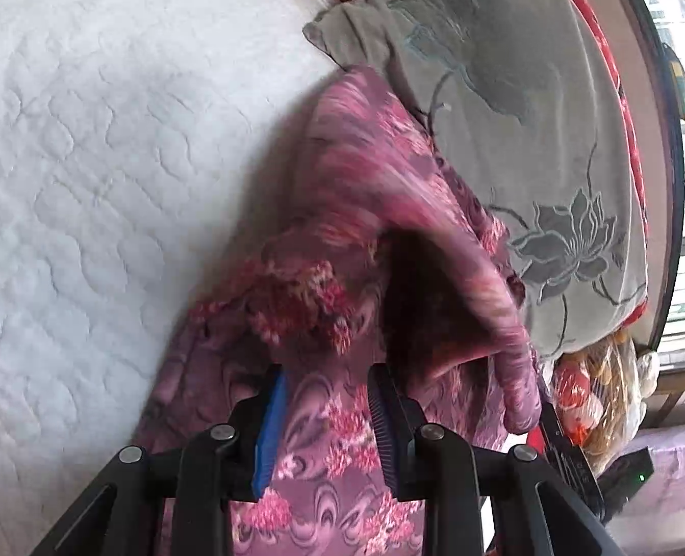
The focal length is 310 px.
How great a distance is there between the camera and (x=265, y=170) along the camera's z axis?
139 millimetres

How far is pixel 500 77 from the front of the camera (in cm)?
22.6

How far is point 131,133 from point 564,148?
0.379 meters

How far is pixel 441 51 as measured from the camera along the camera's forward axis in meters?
0.215

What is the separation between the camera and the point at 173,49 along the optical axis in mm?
104

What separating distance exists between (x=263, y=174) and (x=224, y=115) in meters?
0.035

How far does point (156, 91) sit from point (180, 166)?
0.040 metres

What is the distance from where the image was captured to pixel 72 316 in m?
0.073

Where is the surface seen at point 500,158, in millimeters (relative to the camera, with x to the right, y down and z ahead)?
(164, -126, 279)

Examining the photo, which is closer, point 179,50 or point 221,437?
point 221,437

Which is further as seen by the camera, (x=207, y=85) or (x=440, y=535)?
(x=207, y=85)

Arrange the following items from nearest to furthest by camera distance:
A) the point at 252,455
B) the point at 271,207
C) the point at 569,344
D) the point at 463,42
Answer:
the point at 252,455 → the point at 271,207 → the point at 463,42 → the point at 569,344

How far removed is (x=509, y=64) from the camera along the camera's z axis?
0.710 ft

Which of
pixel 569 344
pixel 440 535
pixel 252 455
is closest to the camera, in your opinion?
pixel 440 535

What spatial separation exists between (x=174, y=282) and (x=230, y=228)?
33mm

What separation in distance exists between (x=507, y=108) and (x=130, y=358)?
0.345 m

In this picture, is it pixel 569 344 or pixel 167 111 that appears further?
pixel 569 344

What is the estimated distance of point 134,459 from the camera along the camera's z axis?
0.187 feet

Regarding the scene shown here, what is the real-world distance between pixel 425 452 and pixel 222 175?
12.5 centimetres

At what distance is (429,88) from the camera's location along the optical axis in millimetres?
237

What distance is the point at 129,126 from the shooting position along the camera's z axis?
91 millimetres

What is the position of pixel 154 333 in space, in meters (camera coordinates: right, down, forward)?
(-0.066, 0.019, 0.095)

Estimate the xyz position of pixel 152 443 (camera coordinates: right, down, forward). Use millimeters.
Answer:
(-68, 59, 86)
